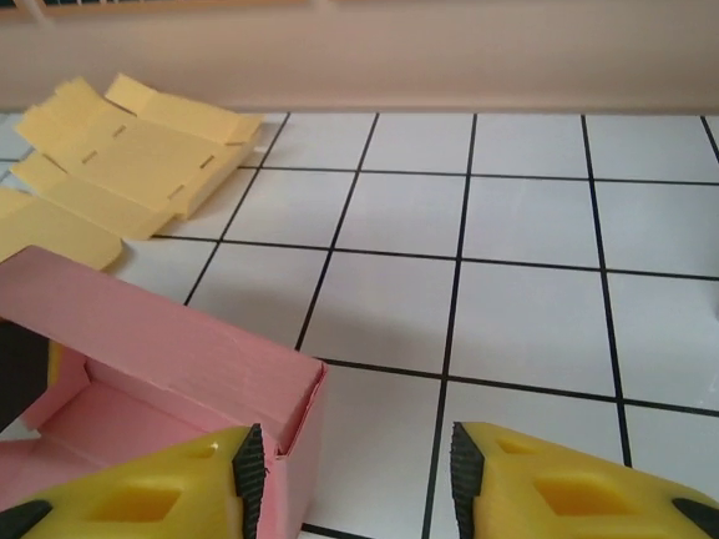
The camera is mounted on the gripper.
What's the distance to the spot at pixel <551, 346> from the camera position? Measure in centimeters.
31.4
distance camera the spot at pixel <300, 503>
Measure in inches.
8.7
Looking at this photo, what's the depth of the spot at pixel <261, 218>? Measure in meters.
0.430
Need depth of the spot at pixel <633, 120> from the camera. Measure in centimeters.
45.7
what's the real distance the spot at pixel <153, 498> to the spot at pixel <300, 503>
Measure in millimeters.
167
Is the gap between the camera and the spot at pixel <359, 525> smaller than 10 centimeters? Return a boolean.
False
